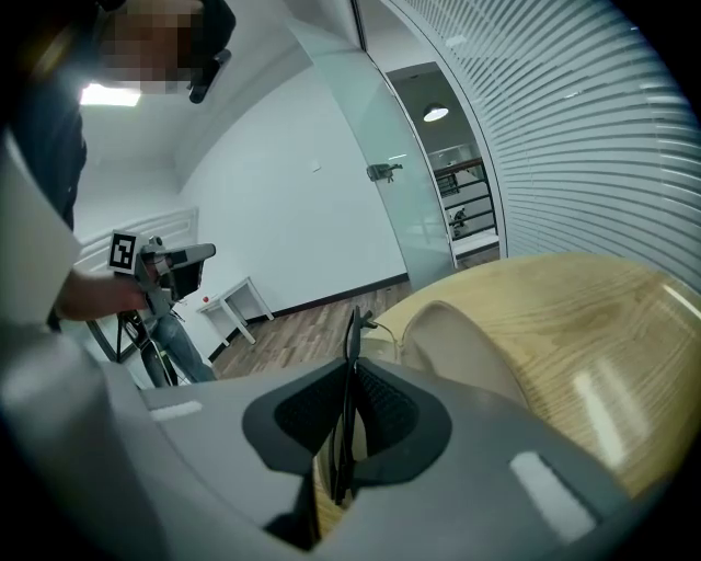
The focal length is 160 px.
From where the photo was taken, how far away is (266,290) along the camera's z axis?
2.15 meters

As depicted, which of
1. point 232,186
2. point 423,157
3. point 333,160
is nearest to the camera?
point 423,157

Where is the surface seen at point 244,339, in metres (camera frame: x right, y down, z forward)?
(-1.586, 0.914, 2.081)

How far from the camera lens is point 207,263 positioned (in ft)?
7.07

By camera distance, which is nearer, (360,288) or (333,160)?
(333,160)

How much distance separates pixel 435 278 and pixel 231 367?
235.2cm

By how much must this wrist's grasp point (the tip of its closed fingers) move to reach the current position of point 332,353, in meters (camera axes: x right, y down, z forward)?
(-0.161, 0.565, 1.150)

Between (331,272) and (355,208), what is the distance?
739 millimetres

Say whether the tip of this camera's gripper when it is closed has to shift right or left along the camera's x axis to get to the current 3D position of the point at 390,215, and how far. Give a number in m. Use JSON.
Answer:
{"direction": "right", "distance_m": 0.181}

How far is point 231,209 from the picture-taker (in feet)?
5.60

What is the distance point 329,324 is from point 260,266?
1.20m

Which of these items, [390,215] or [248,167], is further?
[248,167]

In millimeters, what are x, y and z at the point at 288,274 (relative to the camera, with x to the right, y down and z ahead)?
(-799, -27, 1962)

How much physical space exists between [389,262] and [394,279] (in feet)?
0.69

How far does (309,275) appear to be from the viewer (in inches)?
75.59

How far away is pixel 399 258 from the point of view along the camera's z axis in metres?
1.66

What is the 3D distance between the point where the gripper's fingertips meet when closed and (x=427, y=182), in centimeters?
149.1

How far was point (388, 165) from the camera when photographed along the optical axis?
0.72 metres

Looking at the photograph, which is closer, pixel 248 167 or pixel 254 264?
pixel 248 167

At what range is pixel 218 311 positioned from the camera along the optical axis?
210.3 cm

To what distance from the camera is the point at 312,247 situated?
1.76 meters

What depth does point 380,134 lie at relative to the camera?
724mm

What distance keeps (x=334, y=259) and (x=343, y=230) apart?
328 mm

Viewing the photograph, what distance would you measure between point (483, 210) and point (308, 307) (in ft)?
8.13

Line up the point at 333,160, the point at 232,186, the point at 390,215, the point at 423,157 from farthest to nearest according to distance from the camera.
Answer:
1. the point at 232,186
2. the point at 333,160
3. the point at 423,157
4. the point at 390,215

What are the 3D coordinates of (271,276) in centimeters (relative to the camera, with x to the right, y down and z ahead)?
(-107.1, 0.0, 202.3)

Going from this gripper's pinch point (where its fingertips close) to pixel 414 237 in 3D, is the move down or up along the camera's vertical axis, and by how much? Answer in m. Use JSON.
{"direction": "up", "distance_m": 0.282}
